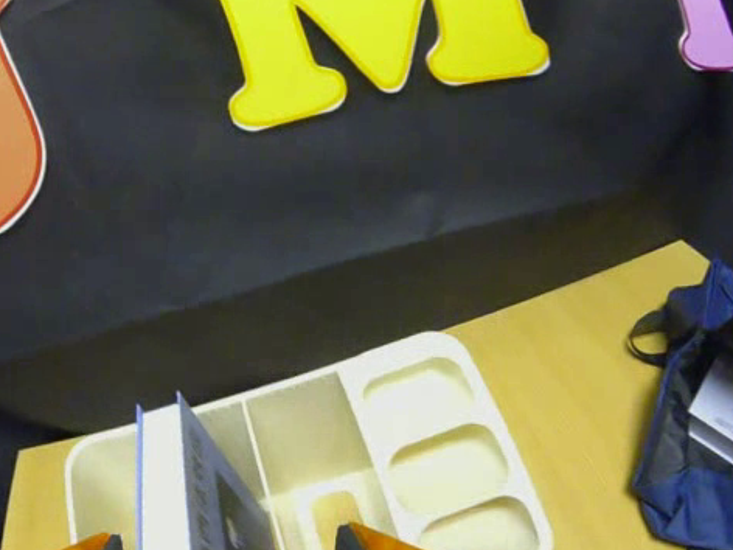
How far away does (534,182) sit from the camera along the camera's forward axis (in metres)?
0.514

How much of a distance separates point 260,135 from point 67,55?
0.612ft

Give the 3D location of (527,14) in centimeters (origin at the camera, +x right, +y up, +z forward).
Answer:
(17.6, 28.4, 40.0)

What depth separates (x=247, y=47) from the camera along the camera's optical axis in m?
0.360

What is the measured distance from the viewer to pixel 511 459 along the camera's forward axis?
0.324 meters

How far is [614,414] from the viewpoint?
1.706ft

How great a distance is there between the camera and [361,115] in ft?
1.398

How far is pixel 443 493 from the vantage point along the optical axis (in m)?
0.317

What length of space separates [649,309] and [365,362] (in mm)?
495

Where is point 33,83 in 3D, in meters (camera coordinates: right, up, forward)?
(-0.262, 0.197, 0.317)

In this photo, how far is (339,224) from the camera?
0.483 m

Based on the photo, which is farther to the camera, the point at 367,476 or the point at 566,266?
the point at 566,266

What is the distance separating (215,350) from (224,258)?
0.435 feet

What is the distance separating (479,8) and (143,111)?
0.320m

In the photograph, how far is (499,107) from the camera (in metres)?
0.453

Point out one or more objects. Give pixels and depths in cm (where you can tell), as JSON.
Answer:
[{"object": "cream plastic bookshelf organiser", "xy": [330, 469], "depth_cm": 45.9}, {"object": "open navy fabric schoolbag", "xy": [708, 494]}]

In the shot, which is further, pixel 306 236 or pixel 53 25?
pixel 306 236

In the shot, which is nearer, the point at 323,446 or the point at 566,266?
the point at 323,446
